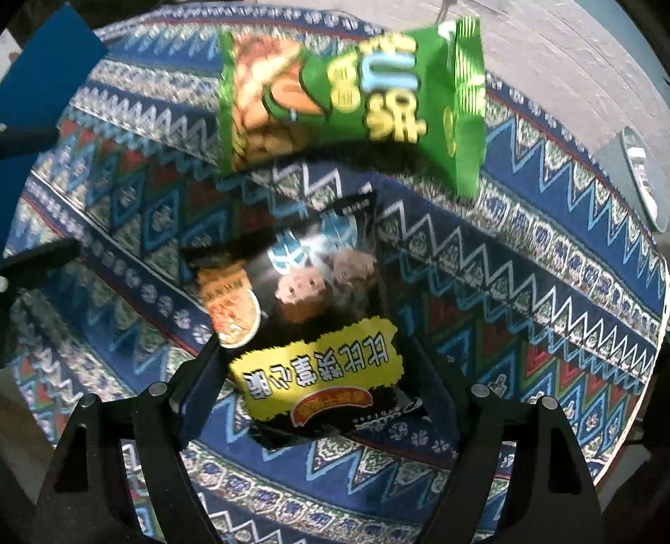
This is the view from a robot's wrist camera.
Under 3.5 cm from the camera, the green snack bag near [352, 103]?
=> No.
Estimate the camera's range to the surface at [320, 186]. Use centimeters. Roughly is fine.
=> 13 cm.
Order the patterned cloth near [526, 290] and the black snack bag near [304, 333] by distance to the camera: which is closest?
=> The black snack bag.
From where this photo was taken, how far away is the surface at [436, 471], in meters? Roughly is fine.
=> 0.11 m.
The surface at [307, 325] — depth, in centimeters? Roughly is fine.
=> 9 cm.
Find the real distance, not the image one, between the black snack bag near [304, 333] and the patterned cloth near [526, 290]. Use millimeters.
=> 121 mm.
